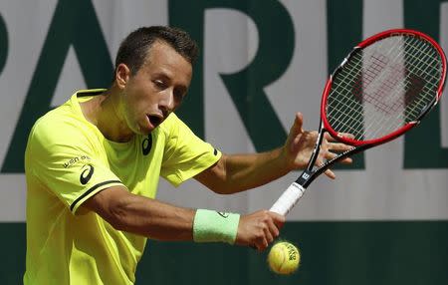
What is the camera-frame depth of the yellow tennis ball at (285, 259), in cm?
717.2
